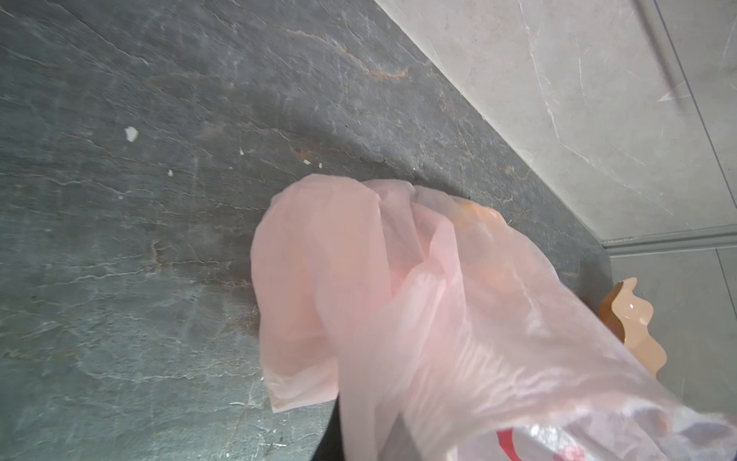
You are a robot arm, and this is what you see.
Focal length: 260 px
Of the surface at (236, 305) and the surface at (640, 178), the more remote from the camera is the surface at (640, 178).
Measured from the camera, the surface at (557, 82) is 42 cm away.
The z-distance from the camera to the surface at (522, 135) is 51 cm.
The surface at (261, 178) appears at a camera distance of 23 cm.
